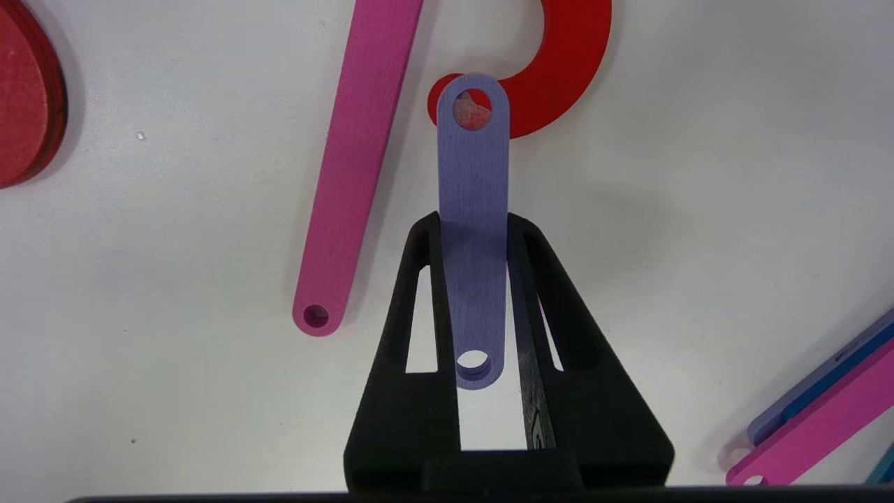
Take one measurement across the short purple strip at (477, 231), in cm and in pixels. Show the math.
Actual size ~ 1.7 cm
Opposite edges: (441, 231), (506, 231)
Apparent size = 506 - 441 = 65 px
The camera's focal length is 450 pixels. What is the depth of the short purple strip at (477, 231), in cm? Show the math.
Depth = focal length * actual size / apparent size = 450 * 1.7 / 65 = 11.8 cm
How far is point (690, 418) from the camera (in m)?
0.180
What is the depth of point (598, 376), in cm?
7.6
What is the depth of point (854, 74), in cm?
13.9
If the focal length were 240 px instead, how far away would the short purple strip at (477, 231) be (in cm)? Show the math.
Depth = focal length * actual size / apparent size = 240 * 1.7 / 65 = 6.3 cm
